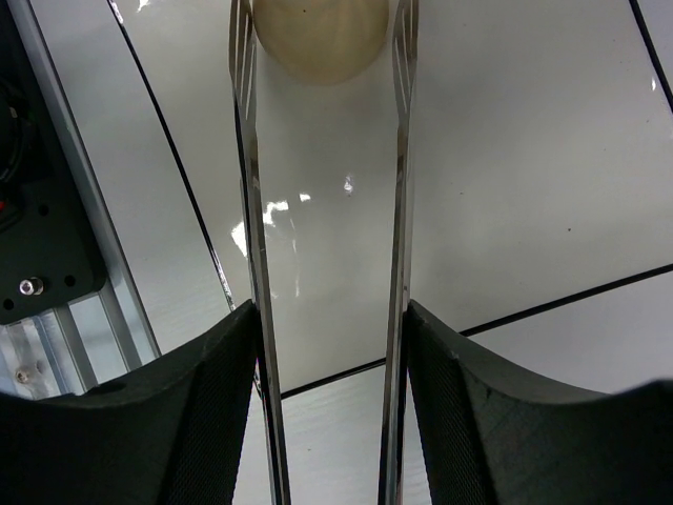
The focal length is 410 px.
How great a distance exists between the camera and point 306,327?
199mm

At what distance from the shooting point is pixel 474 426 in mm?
74

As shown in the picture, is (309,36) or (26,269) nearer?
(309,36)

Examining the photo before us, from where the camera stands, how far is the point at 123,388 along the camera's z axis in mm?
75

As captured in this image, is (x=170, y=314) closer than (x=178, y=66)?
No

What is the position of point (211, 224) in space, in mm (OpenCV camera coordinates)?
(-61, -14, 205)

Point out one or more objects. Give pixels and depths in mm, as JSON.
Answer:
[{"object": "beige ball", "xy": [321, 37], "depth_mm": 163}]

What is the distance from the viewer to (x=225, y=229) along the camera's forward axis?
20.4 cm

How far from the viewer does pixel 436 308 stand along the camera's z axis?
0.636 ft

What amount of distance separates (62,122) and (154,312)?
11.4cm

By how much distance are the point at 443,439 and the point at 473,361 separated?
2.2 centimetres

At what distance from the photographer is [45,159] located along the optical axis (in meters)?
0.21

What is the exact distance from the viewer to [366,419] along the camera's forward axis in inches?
8.36

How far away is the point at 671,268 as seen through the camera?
17.7 cm

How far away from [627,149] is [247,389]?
18.4 centimetres

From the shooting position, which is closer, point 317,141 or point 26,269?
point 317,141

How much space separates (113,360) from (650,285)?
0.28 metres

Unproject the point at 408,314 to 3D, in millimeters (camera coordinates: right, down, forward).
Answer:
(25, 20, 139)
